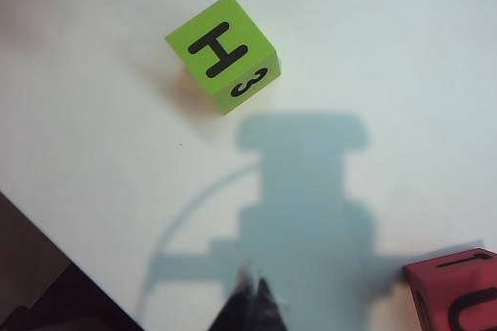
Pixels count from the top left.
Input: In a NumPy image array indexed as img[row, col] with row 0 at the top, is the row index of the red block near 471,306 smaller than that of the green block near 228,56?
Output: no
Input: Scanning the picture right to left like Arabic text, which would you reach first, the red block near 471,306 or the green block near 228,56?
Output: the red block
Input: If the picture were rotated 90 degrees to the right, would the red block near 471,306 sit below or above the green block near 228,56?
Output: below
